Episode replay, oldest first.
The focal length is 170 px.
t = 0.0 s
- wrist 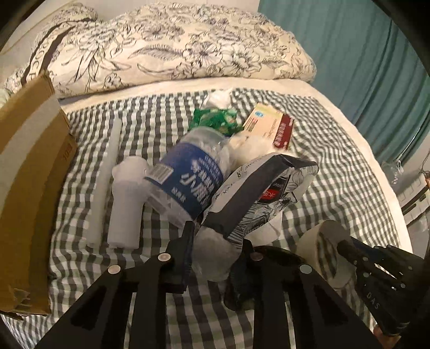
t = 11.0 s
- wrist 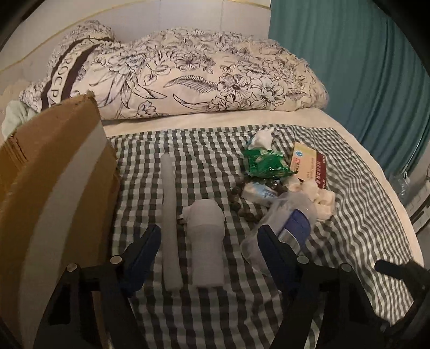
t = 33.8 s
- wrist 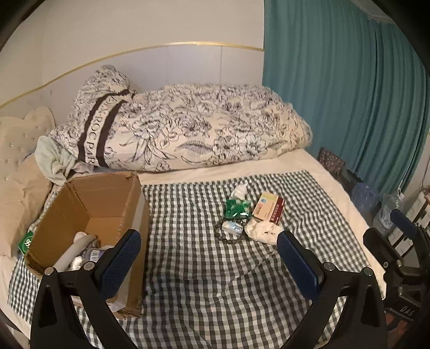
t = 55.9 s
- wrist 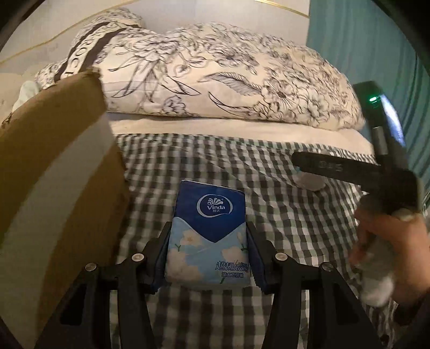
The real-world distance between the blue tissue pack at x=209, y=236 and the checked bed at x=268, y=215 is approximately 111 mm.
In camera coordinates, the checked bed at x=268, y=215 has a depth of 183 mm.
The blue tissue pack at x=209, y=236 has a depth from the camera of 97 mm.
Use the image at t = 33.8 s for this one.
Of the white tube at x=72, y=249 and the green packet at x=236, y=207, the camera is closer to the white tube.
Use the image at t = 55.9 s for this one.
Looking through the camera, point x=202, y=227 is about 100 mm away.
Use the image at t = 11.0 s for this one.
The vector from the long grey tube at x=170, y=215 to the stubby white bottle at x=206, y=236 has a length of 66 mm.
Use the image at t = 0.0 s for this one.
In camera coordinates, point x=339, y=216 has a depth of 179 mm.
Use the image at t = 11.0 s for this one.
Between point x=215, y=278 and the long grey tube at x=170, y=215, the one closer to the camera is point x=215, y=278.
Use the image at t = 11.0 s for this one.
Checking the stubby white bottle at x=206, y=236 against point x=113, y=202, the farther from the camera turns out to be point x=113, y=202.
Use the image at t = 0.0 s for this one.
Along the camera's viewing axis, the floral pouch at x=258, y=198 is 87 mm out.
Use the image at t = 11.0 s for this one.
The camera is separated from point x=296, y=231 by 144 mm.
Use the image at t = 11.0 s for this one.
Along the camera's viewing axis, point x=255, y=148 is 279 mm out.
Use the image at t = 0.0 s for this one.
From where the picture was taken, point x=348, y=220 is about 175 mm away.
